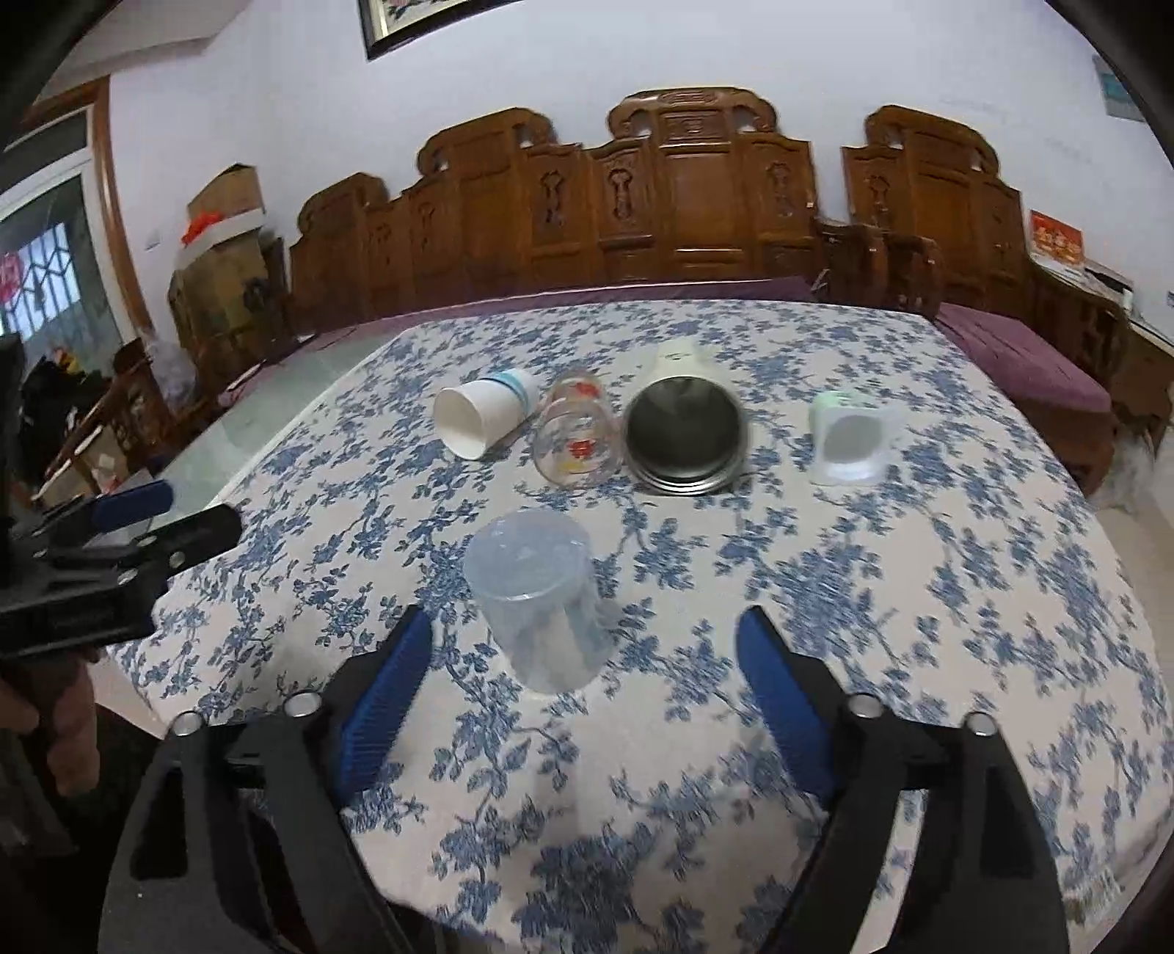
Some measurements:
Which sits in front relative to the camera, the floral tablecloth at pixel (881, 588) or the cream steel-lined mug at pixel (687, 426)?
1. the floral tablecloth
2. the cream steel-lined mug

1

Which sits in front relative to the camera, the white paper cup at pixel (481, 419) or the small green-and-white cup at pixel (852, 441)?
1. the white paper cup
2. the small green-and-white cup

2

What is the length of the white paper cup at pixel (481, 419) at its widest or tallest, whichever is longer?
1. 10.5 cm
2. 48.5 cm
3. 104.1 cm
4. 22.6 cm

1

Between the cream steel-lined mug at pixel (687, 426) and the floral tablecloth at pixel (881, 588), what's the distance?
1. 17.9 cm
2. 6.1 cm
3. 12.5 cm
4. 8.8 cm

1

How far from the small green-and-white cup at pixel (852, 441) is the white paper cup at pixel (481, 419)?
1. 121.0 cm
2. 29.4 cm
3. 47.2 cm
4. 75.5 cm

2

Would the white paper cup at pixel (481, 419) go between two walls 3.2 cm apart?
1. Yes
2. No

2

